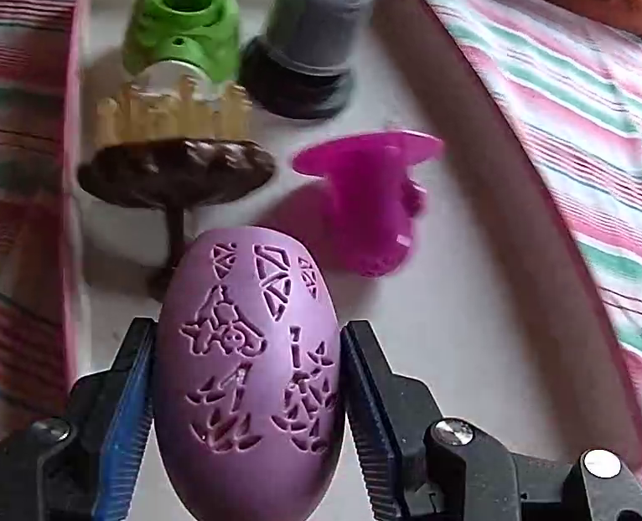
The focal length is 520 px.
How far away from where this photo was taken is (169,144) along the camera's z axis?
5.12 inches

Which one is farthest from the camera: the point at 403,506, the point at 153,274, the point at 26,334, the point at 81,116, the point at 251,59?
the point at 251,59

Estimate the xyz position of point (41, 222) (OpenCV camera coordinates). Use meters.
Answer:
(-0.101, -0.012, 0.168)

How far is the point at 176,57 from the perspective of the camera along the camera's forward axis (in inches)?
7.07

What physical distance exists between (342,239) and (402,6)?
17.7cm

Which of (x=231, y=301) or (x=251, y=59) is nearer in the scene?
(x=231, y=301)

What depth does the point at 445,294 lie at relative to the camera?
7.96 inches

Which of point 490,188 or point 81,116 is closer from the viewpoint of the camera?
point 81,116

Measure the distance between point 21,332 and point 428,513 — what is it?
5.36 inches

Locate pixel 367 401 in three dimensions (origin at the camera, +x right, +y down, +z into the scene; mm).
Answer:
(9, 26, 93)

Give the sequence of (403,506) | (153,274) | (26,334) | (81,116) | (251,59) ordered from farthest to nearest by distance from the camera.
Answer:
(251,59), (81,116), (153,274), (26,334), (403,506)

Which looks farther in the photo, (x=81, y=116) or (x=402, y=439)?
(x=81, y=116)

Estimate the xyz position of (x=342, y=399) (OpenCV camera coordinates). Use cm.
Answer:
(0.5, 3.0, 10.7)

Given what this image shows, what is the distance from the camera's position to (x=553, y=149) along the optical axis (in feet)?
0.925

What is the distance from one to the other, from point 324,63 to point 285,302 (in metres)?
0.138

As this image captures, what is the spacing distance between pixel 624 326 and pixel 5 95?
0.322m

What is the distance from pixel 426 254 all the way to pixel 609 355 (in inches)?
3.50

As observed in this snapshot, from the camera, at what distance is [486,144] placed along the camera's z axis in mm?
237

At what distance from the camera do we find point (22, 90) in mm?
198

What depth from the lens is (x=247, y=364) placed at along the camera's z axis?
9.9 centimetres

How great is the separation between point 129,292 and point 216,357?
7.9 cm

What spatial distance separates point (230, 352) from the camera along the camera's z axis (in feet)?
0.327

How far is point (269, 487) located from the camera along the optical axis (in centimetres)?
9.1
